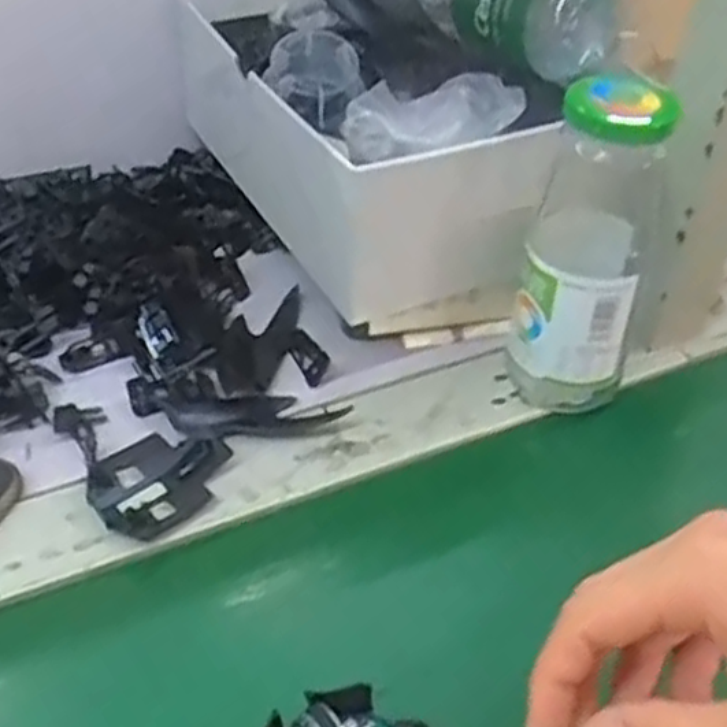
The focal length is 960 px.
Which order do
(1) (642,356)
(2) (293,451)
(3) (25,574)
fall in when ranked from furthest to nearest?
1. (1) (642,356)
2. (2) (293,451)
3. (3) (25,574)

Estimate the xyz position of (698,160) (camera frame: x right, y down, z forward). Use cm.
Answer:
(15.9, -9.6, 44.7)

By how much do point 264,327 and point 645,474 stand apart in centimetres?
24.7

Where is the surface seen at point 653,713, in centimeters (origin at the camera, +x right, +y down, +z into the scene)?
(8.6, 10.4, 28.2)

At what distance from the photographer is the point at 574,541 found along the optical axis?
57.5 cm

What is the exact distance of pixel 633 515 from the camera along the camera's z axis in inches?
22.98

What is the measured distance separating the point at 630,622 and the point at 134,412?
278 millimetres

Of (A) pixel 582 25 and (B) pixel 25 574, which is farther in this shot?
(A) pixel 582 25

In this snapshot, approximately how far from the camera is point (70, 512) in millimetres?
432

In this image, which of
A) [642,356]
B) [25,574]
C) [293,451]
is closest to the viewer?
[25,574]

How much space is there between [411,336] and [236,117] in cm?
15.3

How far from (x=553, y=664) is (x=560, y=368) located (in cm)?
19.4

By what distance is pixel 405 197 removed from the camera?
1.423ft

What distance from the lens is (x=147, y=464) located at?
17.85 inches

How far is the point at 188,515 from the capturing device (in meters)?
0.432

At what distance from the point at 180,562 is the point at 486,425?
0.534 feet

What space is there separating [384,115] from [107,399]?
19.7 centimetres

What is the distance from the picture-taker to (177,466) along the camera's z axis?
45.2 cm

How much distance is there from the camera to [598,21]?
1.552 feet

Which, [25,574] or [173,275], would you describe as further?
[173,275]

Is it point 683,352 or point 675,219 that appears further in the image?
point 683,352

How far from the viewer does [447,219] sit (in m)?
0.457

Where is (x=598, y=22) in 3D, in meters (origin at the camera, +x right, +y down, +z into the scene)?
(0.118, -0.171, 0.474)
